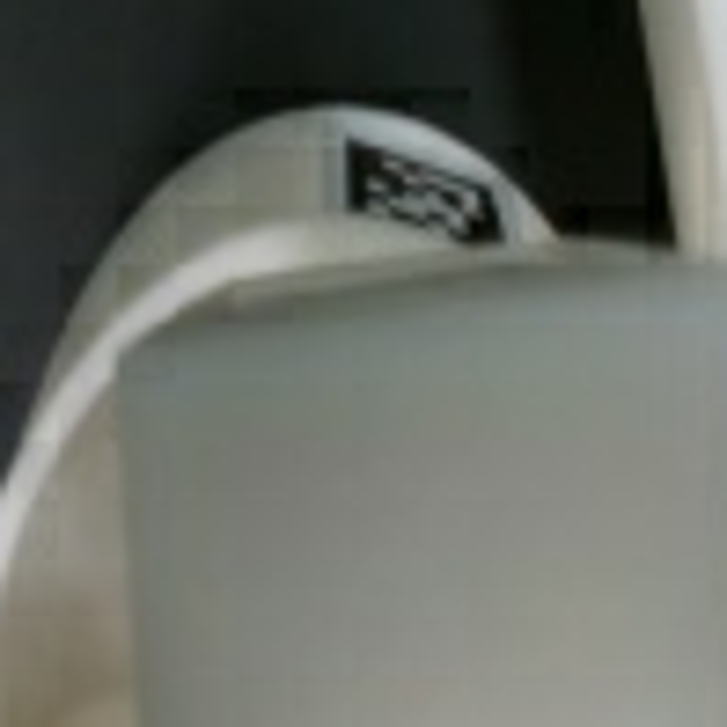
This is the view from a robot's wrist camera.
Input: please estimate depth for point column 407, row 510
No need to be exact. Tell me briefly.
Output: 8 centimetres, roughly.
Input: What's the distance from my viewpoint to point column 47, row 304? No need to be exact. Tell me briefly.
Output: Somewhere near 16 centimetres.
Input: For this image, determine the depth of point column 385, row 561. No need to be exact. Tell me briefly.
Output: Estimated at 8 centimetres.
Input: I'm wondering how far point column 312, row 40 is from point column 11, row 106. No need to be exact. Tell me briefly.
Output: It's about 4 centimetres.
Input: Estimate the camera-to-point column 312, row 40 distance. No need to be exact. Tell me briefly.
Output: Point column 312, row 40 sits about 15 centimetres away.
